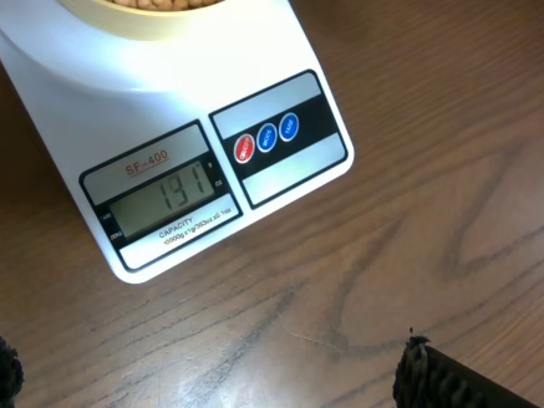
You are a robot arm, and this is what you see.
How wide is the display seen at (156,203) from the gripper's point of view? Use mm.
20 millimeters

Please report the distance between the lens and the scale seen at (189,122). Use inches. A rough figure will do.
8 inches

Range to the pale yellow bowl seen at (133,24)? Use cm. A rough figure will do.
15 centimeters

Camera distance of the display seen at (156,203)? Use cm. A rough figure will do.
20 centimeters

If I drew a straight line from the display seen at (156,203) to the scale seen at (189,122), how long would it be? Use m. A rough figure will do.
0.04 meters

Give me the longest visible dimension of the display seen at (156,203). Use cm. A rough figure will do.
5 centimeters

